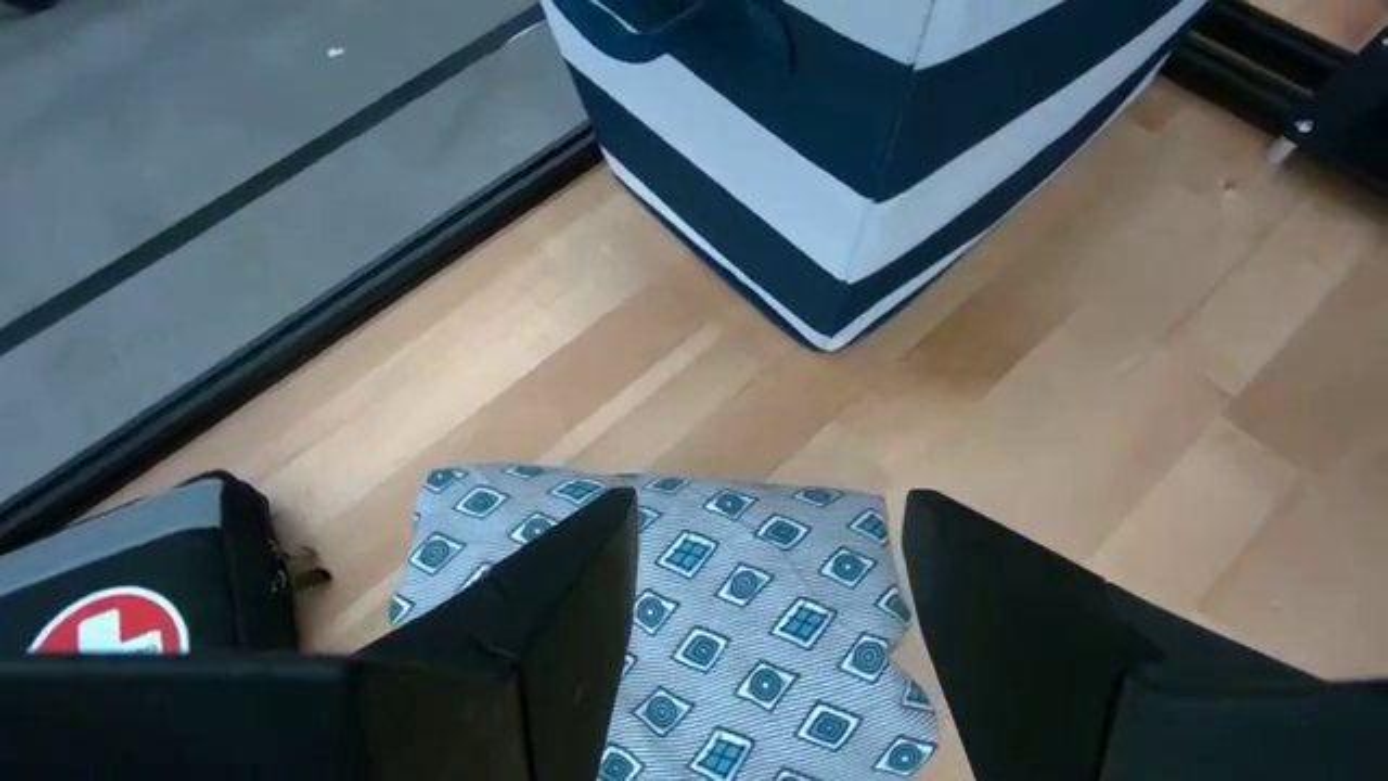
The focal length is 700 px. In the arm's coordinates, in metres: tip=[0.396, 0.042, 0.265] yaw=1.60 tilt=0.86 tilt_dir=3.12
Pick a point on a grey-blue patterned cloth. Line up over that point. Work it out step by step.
Grey-blue patterned cloth: at (749, 638)
Going straight down, the gripper lands at: (701, 685)
Offset right in the picture ~ 0.019 m
Offset up in the picture ~ 0.017 m
Picture right, in the arm's axes = (cos(yaw), sin(yaw)) = (cos(1.60), sin(1.60)) = (-0.029, 1.000)
Picture up, in the arm's axes = (-sin(yaw), cos(yaw)) = (-1.000, -0.029)
Move = offset right * picture right + offset up * picture up = 0.019 * (-0.029, 1.000) + 0.017 * (-1.000, -0.029) = (-0.018, 0.019) m
Target = tip + move = (0.396, 0.042) + (-0.018, 0.019) = (0.378, 0.061) m
Distance to move = sqrt((-0.018)**2 + 0.019**2) = 0.026 m
Lined up to begin with (within 0.02 m)? 0.026 >= 0.02, so no
